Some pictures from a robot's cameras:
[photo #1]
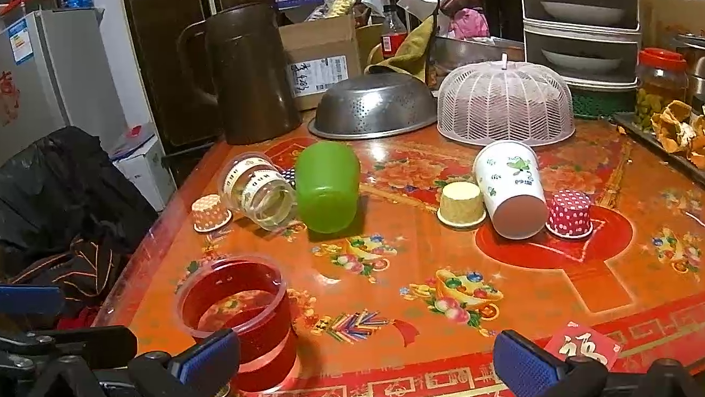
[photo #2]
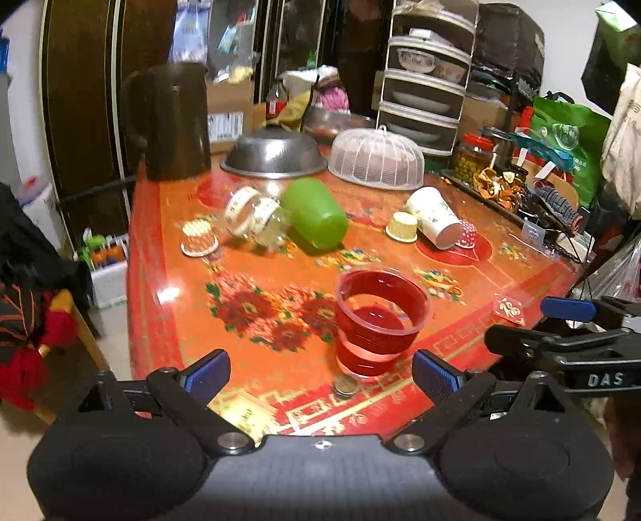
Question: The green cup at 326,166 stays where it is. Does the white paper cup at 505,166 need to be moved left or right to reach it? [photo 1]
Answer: Left.

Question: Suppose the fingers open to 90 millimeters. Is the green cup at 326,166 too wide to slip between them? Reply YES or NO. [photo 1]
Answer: NO.

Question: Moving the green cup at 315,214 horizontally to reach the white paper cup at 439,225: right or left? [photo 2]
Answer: Right.

